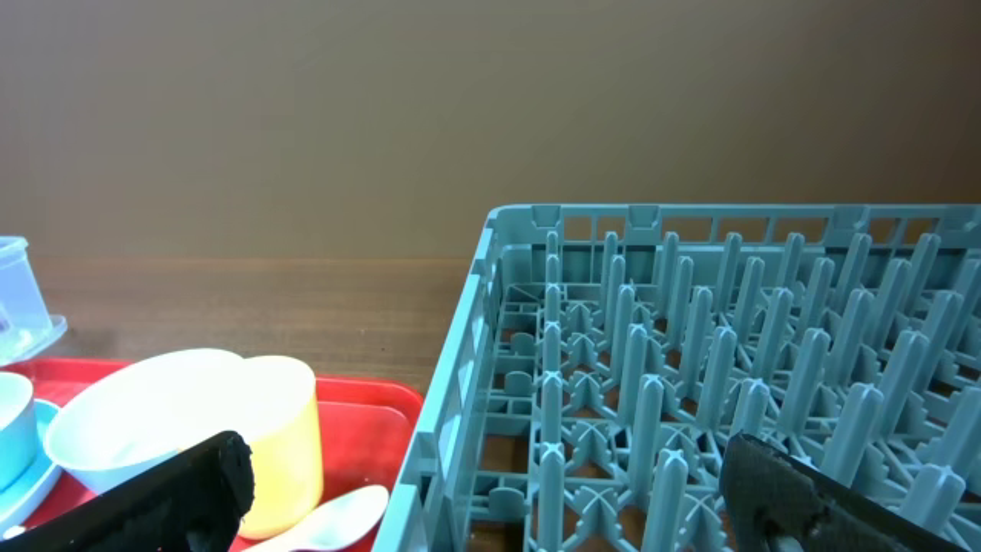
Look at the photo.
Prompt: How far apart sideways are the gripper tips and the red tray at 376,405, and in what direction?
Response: Estimate: 8.7 centimeters to the left.

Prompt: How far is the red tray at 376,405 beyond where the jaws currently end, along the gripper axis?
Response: Close to 23.8 centimeters.

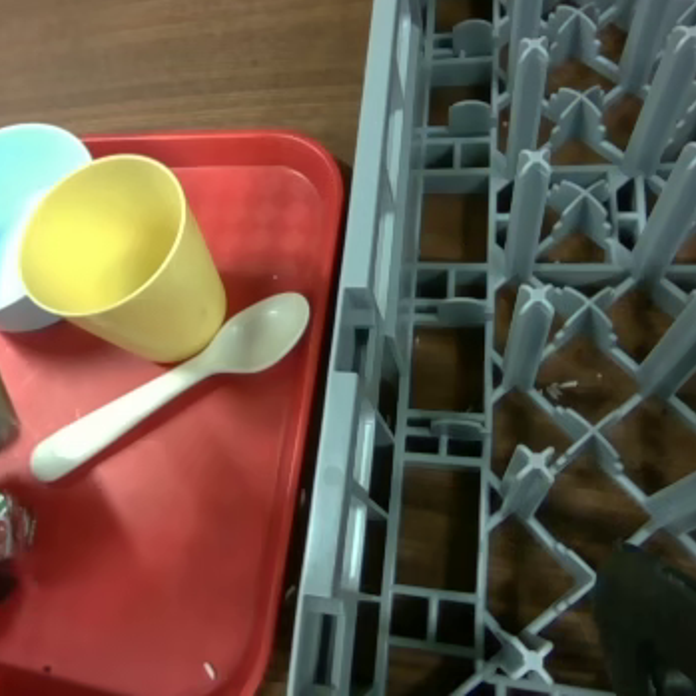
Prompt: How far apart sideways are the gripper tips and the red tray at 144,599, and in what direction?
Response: Estimate: 6.4 centimeters to the left.

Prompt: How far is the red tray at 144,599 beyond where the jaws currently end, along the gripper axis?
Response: Close to 14.1 centimeters.

